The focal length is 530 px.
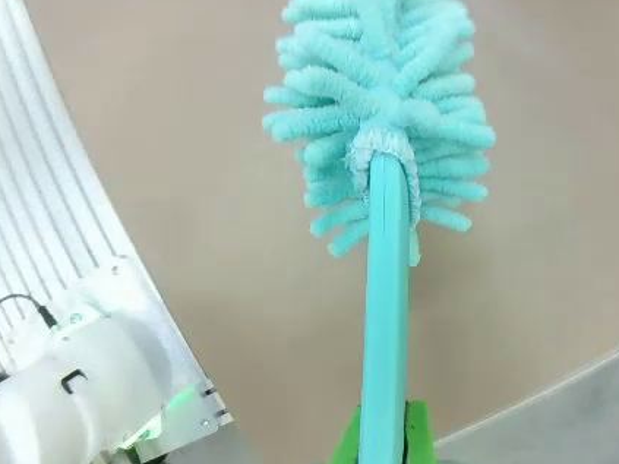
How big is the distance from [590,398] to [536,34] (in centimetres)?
117.7

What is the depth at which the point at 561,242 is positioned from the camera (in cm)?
40.0

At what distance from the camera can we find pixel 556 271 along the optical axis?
403 mm

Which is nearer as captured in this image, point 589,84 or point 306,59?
point 306,59

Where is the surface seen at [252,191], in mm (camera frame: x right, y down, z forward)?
(-47, -34, 435)

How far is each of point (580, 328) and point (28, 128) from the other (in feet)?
2.183

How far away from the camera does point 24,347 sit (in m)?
0.635

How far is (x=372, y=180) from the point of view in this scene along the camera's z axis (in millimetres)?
138

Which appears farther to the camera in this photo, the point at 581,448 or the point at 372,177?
the point at 581,448

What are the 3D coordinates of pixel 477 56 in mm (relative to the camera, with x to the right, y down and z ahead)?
(133, -144, 397)

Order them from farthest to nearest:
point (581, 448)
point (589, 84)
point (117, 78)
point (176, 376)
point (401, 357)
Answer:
point (581, 448) > point (176, 376) > point (117, 78) > point (589, 84) > point (401, 357)

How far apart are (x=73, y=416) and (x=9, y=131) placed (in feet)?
1.307

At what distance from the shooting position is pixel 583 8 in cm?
37.7

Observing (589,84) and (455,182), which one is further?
(589,84)

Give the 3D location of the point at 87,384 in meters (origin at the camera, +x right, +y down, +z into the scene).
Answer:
(-0.217, 0.142, 0.466)

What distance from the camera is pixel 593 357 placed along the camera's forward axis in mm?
404

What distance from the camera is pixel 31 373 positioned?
0.437 m

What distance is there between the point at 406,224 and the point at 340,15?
0.253 feet

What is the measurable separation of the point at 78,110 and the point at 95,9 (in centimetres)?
9.7

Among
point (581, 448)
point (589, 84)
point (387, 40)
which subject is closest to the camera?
point (387, 40)

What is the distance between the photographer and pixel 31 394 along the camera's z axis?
404 mm

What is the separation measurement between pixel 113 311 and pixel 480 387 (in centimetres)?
42.8

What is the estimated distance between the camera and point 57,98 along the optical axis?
602mm
